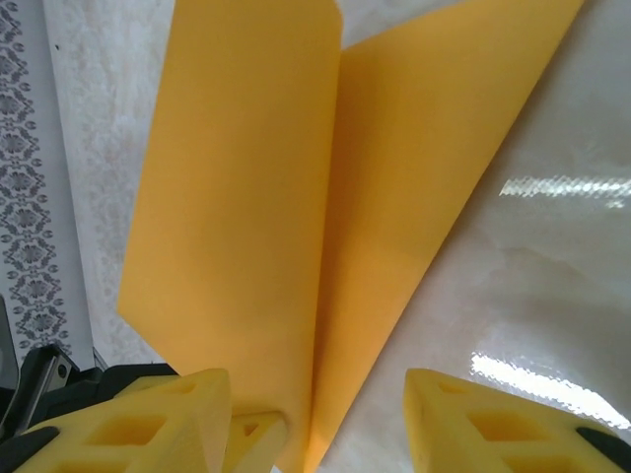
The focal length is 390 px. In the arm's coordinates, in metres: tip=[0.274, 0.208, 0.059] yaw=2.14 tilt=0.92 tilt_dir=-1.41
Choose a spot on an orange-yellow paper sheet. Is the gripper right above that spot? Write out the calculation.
Orange-yellow paper sheet: at (474, 69)
Where the gripper would land: (437, 336)
Error right in the picture ~ 0.012 m
Error up in the picture ~ 0.079 m
Picture right, in the arm's axes = (cos(yaw), sin(yaw)) = (cos(2.14), sin(2.14)) = (-0.539, 0.842)
Picture up, in the arm's axes = (-sin(yaw), cos(yaw)) = (-0.842, -0.539)
Move = error right * picture right + error up * picture up = 0.012 * (-0.539, 0.842) + 0.079 * (-0.842, -0.539) = (-0.073, -0.032) m
New position = tip + move = (0.274, 0.208) + (-0.073, -0.032) = (0.201, 0.176) m
Distance to move = sqrt((-0.073)**2 + (-0.032)**2) = 0.080 m
Lined up (within 0.02 m)? 0.080 >= 0.02, so no
